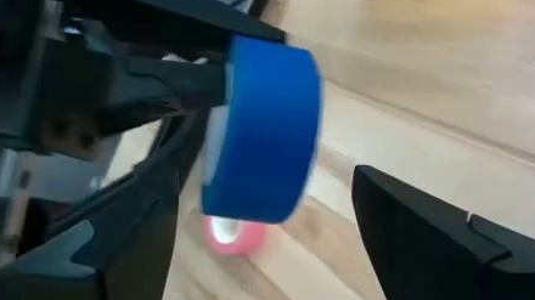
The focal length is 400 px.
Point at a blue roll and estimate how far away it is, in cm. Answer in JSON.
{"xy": [263, 128], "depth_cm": 10.1}
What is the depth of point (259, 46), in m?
0.11
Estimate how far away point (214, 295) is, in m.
0.40
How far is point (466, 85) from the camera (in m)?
0.28
